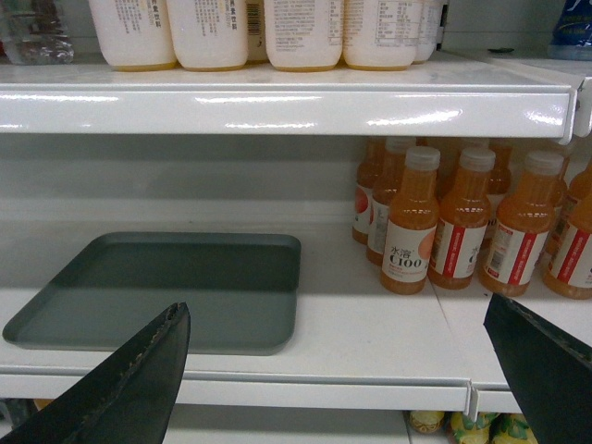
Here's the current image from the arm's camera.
the depth at pixel (x=457, y=419)?
Approx. 0.59 m

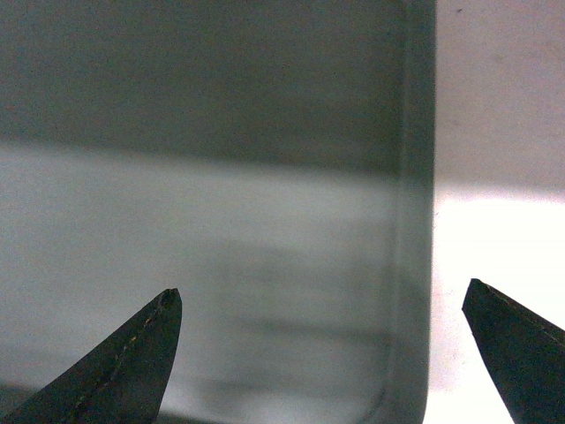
the depth at pixel (x=419, y=294)?
Approx. 0.13 m

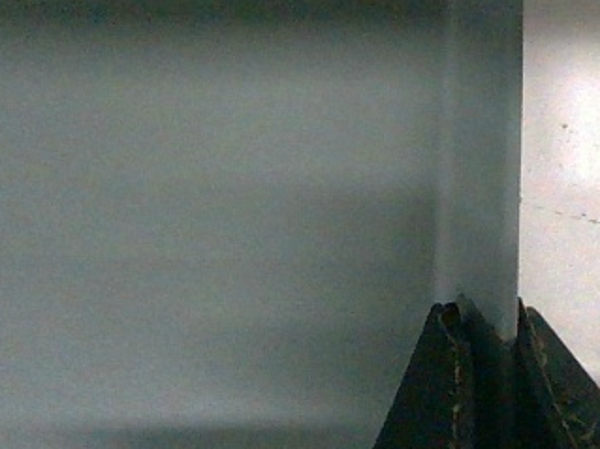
the depth at pixel (x=529, y=416)?
Approx. 0.08 m

